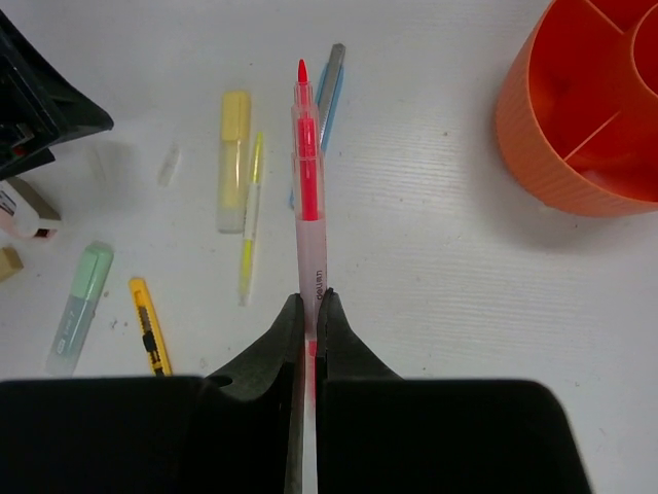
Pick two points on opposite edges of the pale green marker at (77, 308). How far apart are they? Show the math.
Physical size: about 2.4 cm
Edge pixels: (66, 305), (93, 314)
Size in pixels = sqrt((93 - 66)^2 + (314 - 305)^2) = 28 px
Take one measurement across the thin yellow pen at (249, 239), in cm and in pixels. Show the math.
Physical size: about 14.7 cm
Edge pixels: (243, 305), (260, 132)
Size in pixels = sqrt((260 - 243)^2 + (305 - 132)^2) = 174 px
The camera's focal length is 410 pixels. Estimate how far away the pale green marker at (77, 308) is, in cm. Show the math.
Depth = focal length * physical size / size in pixels = 410 * 2.4 / 28 = 35.1 cm
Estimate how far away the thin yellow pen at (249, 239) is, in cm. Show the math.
Depth = focal length * physical size / size in pixels = 410 * 14.7 / 174 = 34.6 cm
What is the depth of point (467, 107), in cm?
32.9
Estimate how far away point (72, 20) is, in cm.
37.4
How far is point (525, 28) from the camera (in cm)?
32.6
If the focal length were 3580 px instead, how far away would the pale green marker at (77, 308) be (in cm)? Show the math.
Depth = focal length * physical size / size in pixels = 3580 * 2.4 / 28 = 306.9 cm
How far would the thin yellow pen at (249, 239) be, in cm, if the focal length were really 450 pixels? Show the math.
Depth = focal length * physical size / size in pixels = 450 * 14.7 / 174 = 38.0 cm
